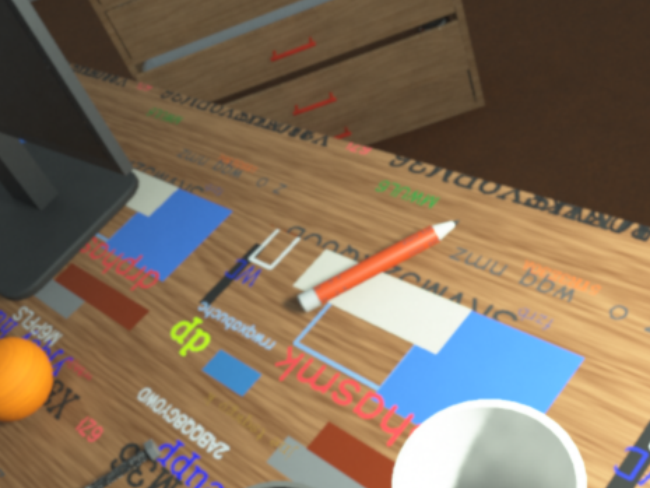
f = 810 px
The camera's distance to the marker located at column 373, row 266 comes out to 58 centimeters.
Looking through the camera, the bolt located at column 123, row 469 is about 52 centimeters away.
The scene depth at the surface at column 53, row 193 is 78 centimeters.
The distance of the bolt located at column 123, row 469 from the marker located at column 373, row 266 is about 22 centimeters.
